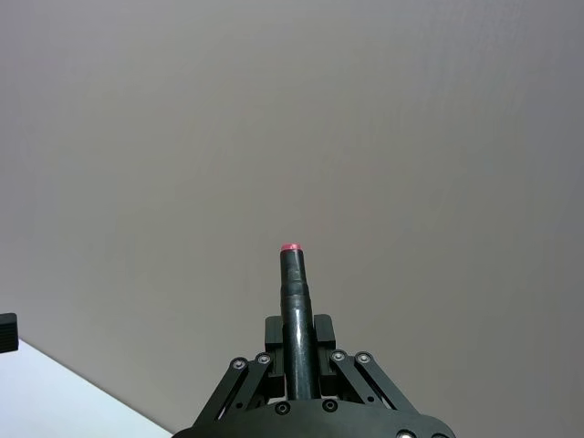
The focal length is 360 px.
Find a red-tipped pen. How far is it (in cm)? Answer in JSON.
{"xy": [297, 307], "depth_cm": 15.9}
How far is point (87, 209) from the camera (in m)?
0.398
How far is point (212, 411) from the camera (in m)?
0.121
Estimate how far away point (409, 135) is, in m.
0.250
